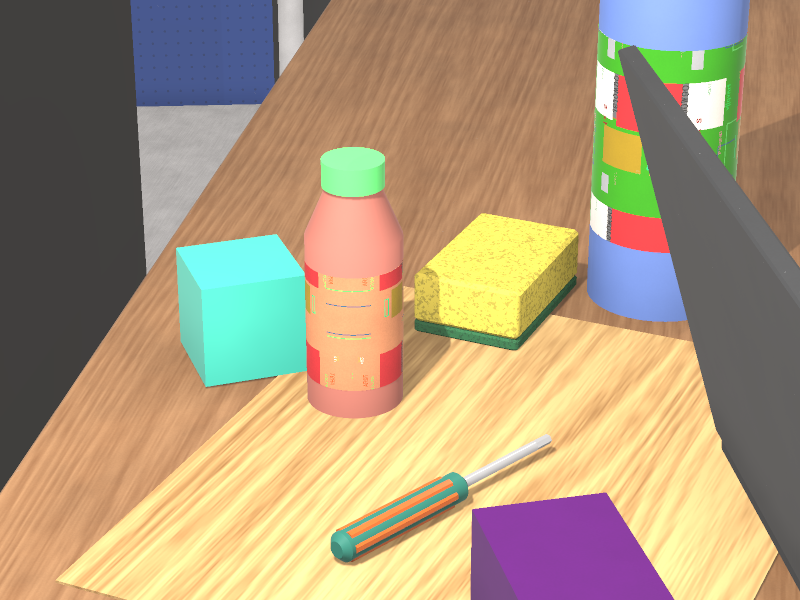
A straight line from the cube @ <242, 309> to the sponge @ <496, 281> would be 135mm long.
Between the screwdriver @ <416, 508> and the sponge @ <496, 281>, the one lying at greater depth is the sponge.
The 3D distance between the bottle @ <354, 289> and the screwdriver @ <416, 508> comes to 120mm.
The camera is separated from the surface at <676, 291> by 1056mm.
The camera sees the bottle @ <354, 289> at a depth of 935mm.
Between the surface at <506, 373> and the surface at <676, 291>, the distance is 112mm.
